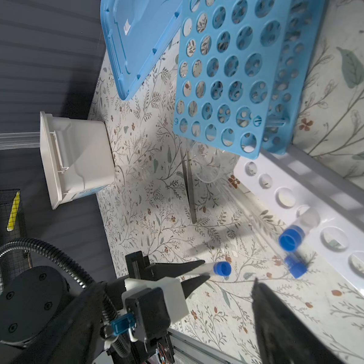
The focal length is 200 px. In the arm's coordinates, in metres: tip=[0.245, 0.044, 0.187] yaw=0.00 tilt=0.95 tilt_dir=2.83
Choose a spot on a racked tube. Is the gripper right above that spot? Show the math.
Racked tube: at (290, 240)
Spot straight below the gripper: (299, 220)
Error right in the picture ~ 0.011 m, after correcting for the viewing angle (in raw pixels, the point is left of the landing spot)
Error up in the picture ~ 0.000 m
Picture right, in the arm's axes = (cos(yaw), sin(yaw)) = (cos(0.00), sin(0.00)) = (1.000, 0.000)
Picture up, in the arm's axes = (-sin(yaw), cos(yaw)) = (0.000, 1.000)
Move = error right * picture right + error up * picture up = 0.011 * (1.000, 0.000) + 0.000 * (0.000, 1.000) = (0.011, 0.000) m
Goal = tip + move = (0.245, 0.044) + (0.011, 0.000) = (0.256, 0.044) m
Distance to move = sqrt(0.011**2 + 0.000**2) = 0.011 m
Lined up (within 0.02 m)? 0.011 < 0.02, so yes
